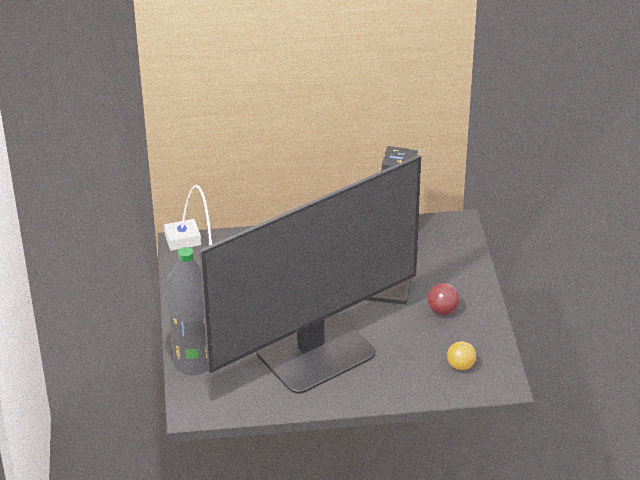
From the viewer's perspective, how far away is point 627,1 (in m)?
5.694

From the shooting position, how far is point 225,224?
4033 millimetres

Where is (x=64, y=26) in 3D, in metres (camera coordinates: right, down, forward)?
(-0.901, -0.753, 5.587)

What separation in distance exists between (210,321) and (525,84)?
2.401 m

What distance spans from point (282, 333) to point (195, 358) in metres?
0.196

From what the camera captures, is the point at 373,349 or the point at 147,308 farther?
the point at 147,308

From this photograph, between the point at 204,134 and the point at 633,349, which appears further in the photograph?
the point at 633,349

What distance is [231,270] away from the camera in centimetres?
313.3

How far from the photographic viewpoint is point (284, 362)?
3.409 meters

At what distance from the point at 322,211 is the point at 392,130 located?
2.477 feet

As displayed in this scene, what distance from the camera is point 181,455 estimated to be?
13.216ft

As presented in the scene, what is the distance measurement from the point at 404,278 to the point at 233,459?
82.4cm

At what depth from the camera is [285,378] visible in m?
3.372

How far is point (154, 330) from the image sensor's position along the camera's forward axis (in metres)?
4.384

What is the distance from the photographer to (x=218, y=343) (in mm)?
3229

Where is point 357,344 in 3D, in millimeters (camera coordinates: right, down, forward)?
(82, 228, 3451)

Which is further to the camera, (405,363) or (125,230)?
(125,230)
